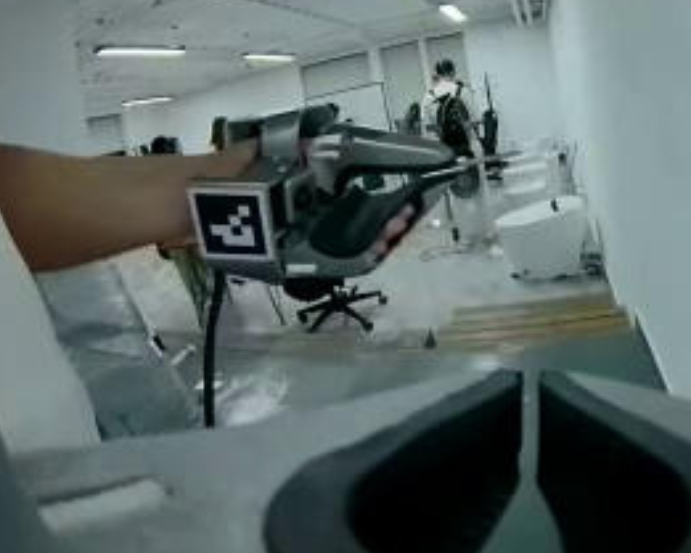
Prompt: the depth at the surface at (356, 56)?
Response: approximately 3.87 m

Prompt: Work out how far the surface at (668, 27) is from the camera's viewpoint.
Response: approximately 0.48 m

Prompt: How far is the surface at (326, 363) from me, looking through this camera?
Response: approximately 1.99 m

